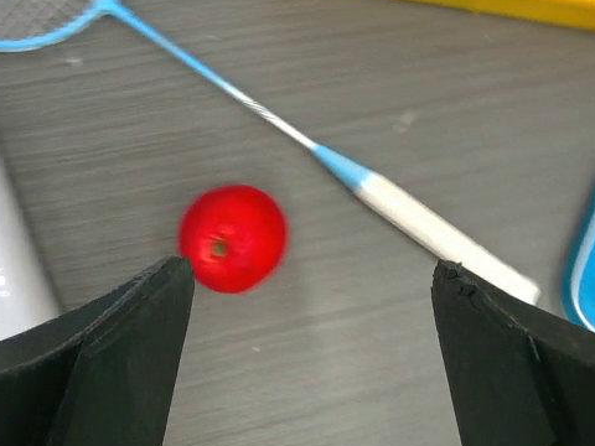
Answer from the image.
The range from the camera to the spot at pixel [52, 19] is 40 centimeters.
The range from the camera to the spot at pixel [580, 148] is 41 centimeters.
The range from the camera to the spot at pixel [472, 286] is 11 centimeters.
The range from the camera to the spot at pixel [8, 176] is 36 centimeters.
